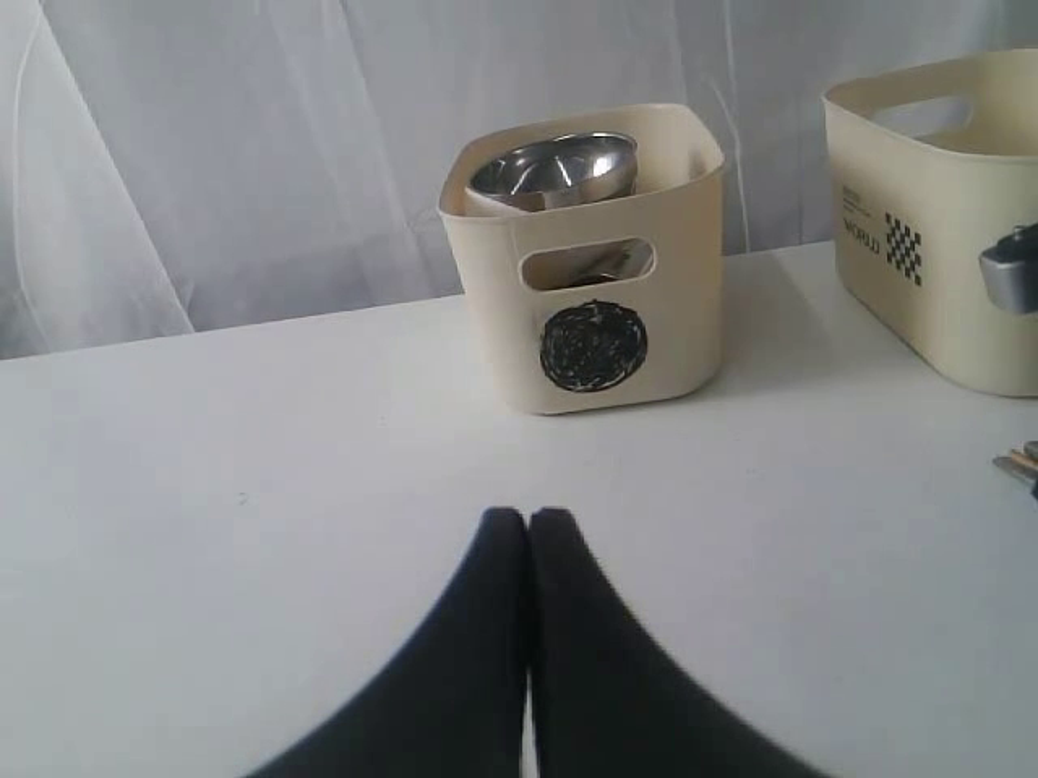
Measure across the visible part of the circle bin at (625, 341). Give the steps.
Actual size ≈ 15.6 cm
Edge pixels: (463, 283), (721, 240)
Size in pixels = √((721 − 463)² + (283 − 240)²) = 262 px
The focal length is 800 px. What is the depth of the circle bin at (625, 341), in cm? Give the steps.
Depth = focal length × actual size ÷ size in pixels = 800 × 15.6 ÷ 262 = 47.6 cm
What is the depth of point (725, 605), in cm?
35.5
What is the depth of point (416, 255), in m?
0.807
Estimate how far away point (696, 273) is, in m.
0.469
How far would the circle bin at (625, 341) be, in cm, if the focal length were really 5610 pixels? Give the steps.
Depth = focal length × actual size ÷ size in pixels = 5610 × 15.6 ÷ 262 = 334.0 cm
